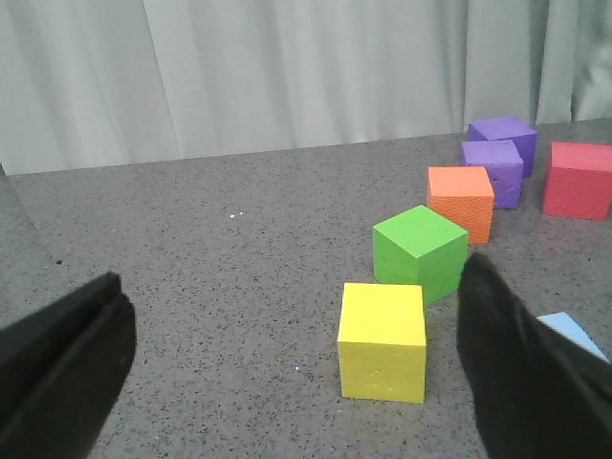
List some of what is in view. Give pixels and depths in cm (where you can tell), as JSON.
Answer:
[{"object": "yellow cube", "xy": [382, 338], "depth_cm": 32.1}, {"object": "grooved blue block", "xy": [574, 333]}, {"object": "green cube", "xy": [421, 251], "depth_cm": 39.6}]

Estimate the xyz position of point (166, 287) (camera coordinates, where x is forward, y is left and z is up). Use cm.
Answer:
(48.9, 14.5, -8.2)

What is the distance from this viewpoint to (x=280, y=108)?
714 mm

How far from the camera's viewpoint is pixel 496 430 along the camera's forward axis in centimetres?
8.6

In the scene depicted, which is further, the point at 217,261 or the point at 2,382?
the point at 217,261

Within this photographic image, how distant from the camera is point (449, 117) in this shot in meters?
0.716

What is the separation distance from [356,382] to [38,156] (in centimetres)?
65.5

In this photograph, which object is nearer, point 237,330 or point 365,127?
point 237,330

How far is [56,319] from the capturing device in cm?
7.2

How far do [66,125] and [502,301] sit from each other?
0.775 meters

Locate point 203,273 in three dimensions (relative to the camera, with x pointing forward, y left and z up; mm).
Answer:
(502, 111, -69)

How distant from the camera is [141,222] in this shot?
60.4cm

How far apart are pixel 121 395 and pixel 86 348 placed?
0.347m

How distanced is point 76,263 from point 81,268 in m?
0.014

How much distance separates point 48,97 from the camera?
2.322ft

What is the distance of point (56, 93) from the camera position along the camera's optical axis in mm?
704

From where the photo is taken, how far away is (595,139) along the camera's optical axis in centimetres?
66.6

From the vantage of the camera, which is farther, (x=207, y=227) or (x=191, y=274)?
(x=207, y=227)
